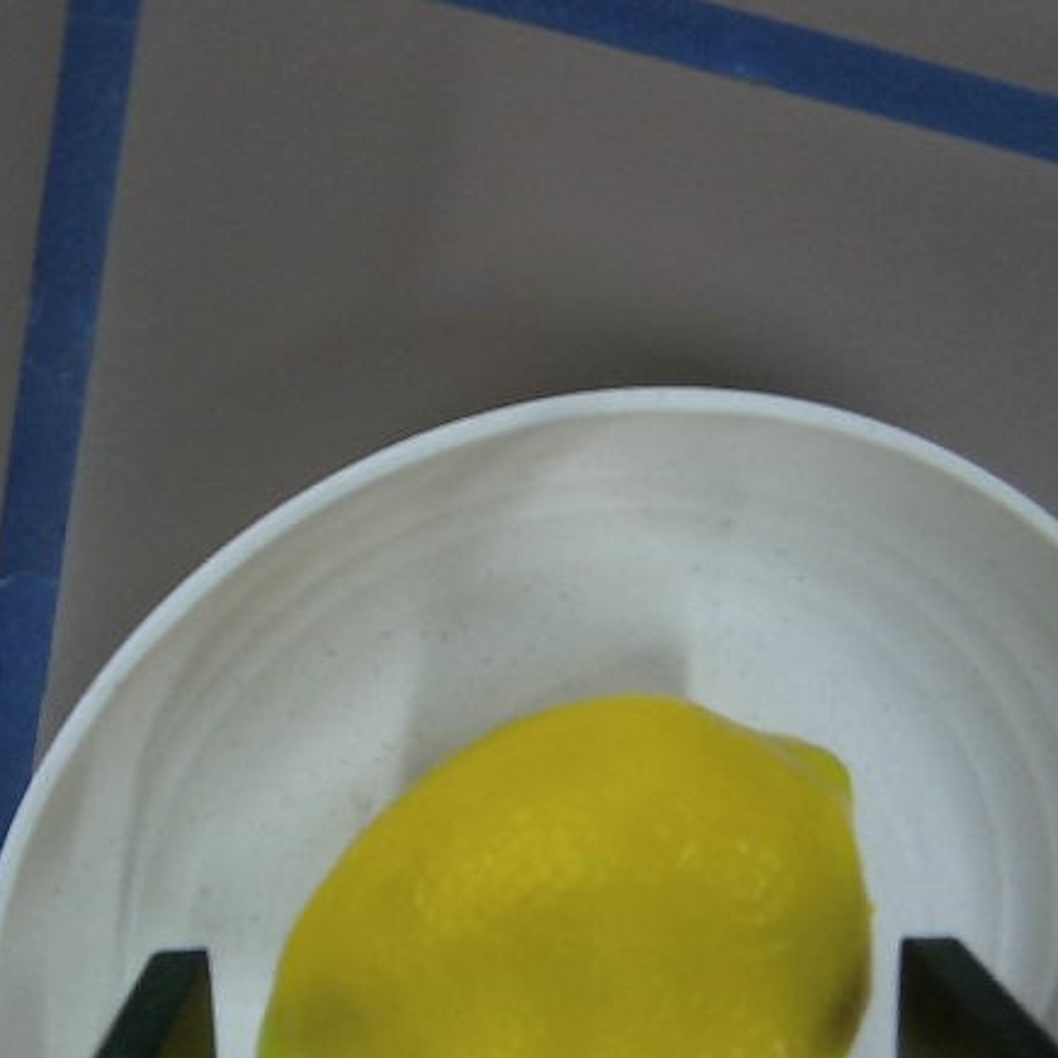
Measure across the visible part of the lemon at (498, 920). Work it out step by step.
Real size ≈ 8.3 cm
Edge pixels: (299, 920), (867, 920)
Apparent size = 867 - 299 = 568 px
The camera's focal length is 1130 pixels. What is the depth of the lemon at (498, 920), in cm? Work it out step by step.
Depth = focal length × real size / apparent size = 1130 × 8.3 / 568 = 16.5 cm
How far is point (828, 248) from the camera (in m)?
0.181
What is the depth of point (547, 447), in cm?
16.2
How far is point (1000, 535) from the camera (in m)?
0.167
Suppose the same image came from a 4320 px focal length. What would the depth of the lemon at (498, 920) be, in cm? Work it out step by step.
Depth = focal length × real size / apparent size = 4320 × 8.3 / 568 = 63.1 cm
